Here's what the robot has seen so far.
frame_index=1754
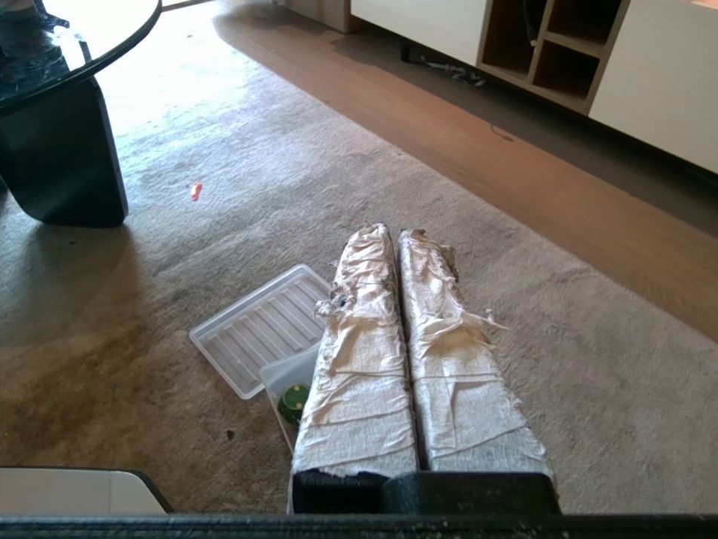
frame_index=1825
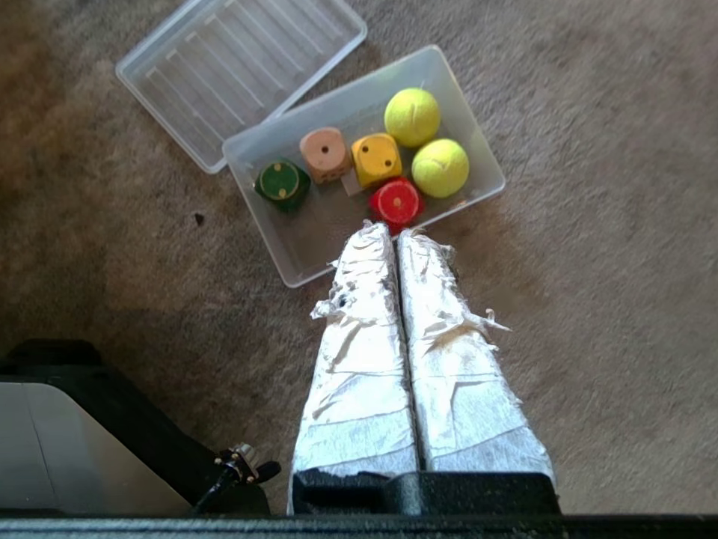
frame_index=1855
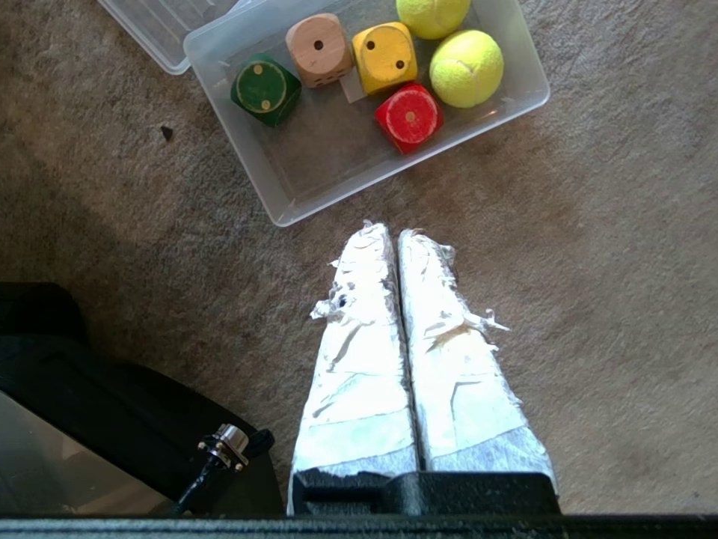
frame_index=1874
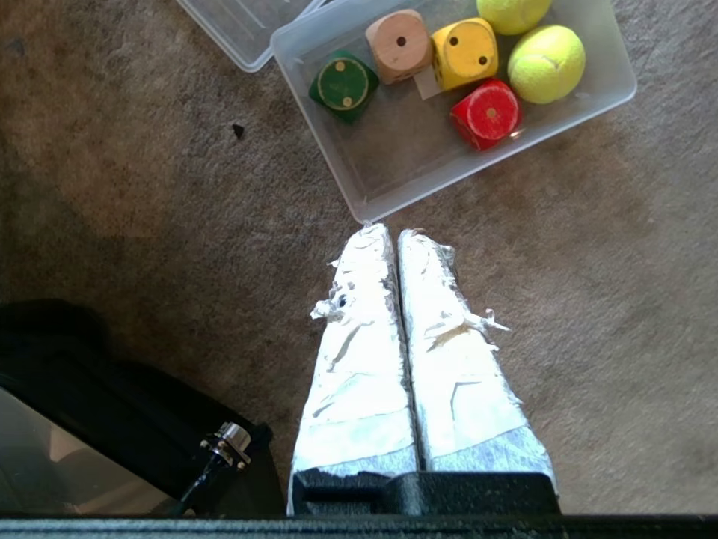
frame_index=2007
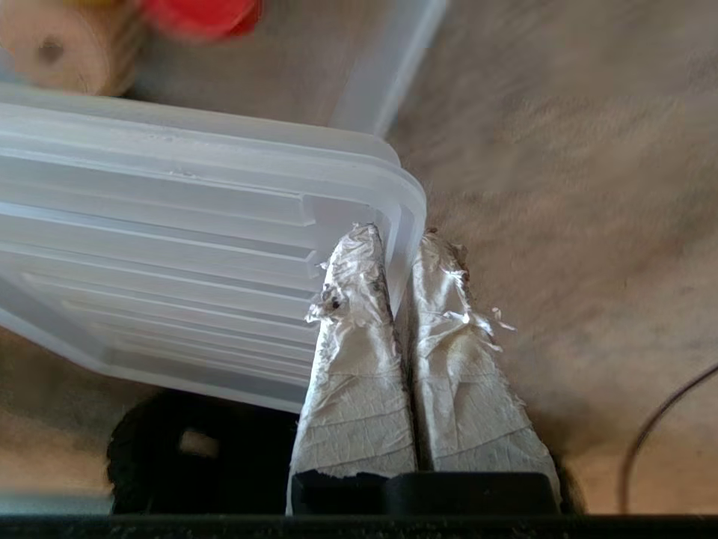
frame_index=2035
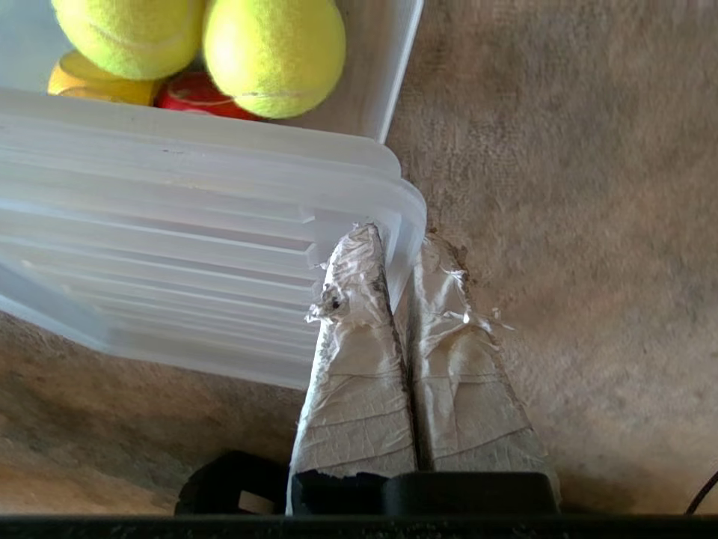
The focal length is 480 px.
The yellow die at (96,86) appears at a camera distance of 0.23 m.
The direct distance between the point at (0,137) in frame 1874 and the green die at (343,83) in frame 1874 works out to 0.36 m.
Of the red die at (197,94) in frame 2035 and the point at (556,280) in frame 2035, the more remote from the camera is the point at (556,280) in frame 2035.
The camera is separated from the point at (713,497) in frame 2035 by 0.63 m.
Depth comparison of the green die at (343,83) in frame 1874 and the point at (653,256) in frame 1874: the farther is the point at (653,256) in frame 1874.
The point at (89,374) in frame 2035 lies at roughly 0.50 m from the camera.
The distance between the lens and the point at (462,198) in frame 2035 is 0.32 m.
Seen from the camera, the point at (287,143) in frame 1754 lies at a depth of 1.34 m.
